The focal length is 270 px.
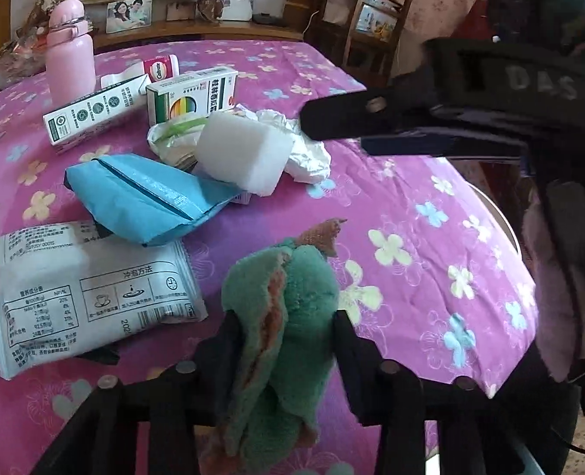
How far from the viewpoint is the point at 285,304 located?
0.106m

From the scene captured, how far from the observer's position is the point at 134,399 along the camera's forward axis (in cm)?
5.9

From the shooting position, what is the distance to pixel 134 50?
440mm

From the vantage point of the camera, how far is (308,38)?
1370 millimetres

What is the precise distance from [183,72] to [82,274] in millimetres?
401

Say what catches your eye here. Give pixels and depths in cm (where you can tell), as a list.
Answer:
- green fuzzy cloth [284,299]: 10.7 cm
- grey-white sachet [86,290]: 9.9 cm
- blue packet [146,195]: 12.2 cm
- pink flask [69,57]
- white foam block [241,152]: 14.3 cm
- pink flowered tablecloth [414,195]: 26.0 cm

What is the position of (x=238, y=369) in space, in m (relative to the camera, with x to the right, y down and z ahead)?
(-0.020, 0.050, 0.090)

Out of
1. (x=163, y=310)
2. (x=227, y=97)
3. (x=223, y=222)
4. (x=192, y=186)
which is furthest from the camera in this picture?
(x=227, y=97)

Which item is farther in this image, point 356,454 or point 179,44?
point 179,44

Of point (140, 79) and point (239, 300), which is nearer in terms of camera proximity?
point (239, 300)

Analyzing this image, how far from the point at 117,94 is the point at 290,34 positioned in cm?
137.0

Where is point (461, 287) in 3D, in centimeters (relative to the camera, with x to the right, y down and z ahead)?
(15.0, 4.2, 19.7)

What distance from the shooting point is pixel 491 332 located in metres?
0.175

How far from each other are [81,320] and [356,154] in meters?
0.286

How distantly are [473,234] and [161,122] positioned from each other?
352 mm

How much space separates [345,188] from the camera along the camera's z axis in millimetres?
236

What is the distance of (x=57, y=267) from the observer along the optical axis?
0.298ft

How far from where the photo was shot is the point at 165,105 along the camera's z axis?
0.682ft
